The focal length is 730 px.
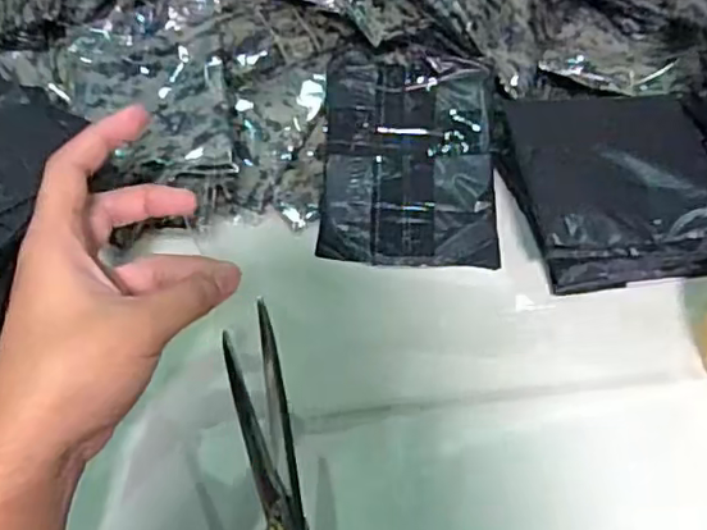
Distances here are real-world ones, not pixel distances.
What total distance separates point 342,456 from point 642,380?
0.196 meters

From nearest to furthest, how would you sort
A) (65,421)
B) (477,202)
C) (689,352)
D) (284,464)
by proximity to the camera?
1. (65,421)
2. (284,464)
3. (689,352)
4. (477,202)

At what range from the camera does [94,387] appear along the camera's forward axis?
0.969 feet

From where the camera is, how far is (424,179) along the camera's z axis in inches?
21.69

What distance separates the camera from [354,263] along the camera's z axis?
52.5 centimetres

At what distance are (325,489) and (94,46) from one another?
0.392 metres

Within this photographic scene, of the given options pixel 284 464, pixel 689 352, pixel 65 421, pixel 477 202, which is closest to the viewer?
pixel 65 421

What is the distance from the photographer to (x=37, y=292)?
0.305 m

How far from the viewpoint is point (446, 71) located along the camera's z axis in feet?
1.870

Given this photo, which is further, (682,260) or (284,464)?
(682,260)

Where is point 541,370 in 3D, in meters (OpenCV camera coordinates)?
(0.125, 0.071, 0.486)

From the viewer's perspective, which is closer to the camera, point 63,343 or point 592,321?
point 63,343

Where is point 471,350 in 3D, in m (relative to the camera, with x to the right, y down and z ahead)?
(0.081, 0.059, 0.498)

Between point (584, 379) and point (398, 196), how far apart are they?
186mm

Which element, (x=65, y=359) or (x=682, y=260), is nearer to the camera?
(x=65, y=359)

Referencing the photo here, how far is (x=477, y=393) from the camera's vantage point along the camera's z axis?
0.476 meters

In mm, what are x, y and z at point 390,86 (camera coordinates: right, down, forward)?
(28, -139, 572)

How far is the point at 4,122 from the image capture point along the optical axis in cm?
47.8

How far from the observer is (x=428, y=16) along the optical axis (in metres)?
0.569

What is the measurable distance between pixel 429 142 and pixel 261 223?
0.142m

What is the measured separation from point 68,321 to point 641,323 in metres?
0.366

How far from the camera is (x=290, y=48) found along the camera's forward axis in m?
0.585

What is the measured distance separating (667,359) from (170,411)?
31.8cm
